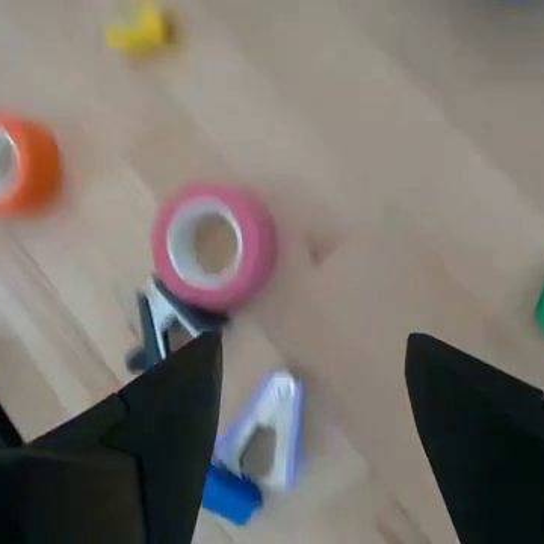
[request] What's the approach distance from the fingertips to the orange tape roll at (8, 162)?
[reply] 22.8 cm
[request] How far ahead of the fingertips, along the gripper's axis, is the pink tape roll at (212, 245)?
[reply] 16.7 cm
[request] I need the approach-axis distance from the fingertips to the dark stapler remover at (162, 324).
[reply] 14.6 cm
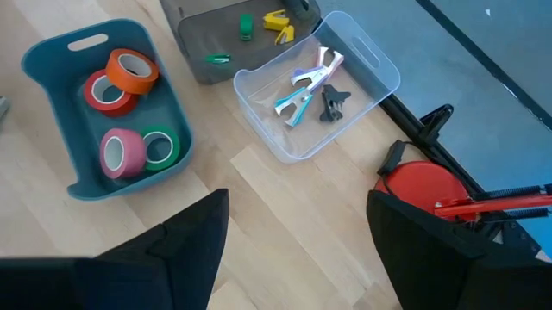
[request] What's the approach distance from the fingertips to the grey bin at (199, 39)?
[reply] 37.8 cm
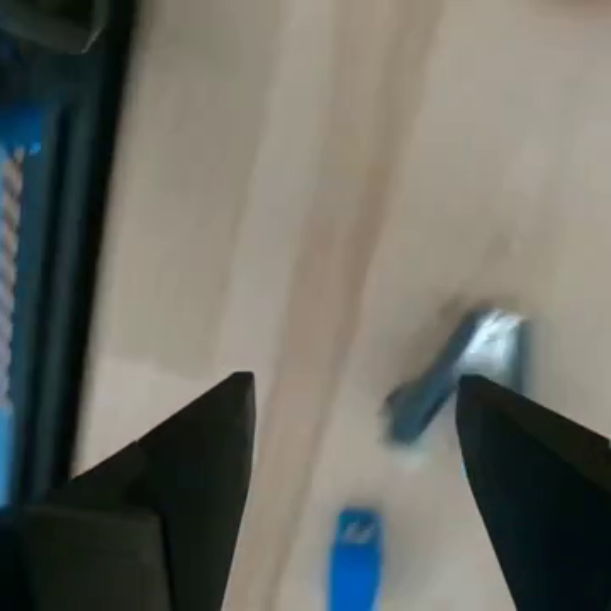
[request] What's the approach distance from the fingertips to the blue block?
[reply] 5.6 cm
